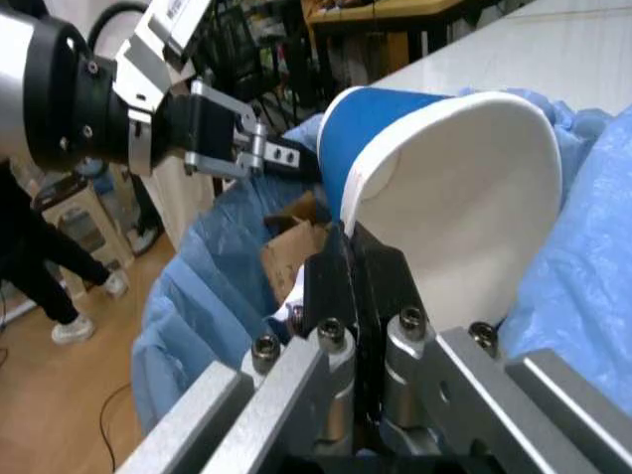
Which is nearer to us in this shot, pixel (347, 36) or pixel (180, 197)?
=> pixel (180, 197)
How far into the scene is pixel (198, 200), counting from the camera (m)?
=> 1.07 meters
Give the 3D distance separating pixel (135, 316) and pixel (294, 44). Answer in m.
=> 1.49 meters
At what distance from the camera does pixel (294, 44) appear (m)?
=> 2.00 meters
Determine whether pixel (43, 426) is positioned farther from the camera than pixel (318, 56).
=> nope
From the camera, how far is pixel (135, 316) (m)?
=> 1.61 meters
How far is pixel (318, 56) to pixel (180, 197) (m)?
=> 1.26 meters
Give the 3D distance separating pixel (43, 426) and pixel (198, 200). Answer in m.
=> 1.00 meters
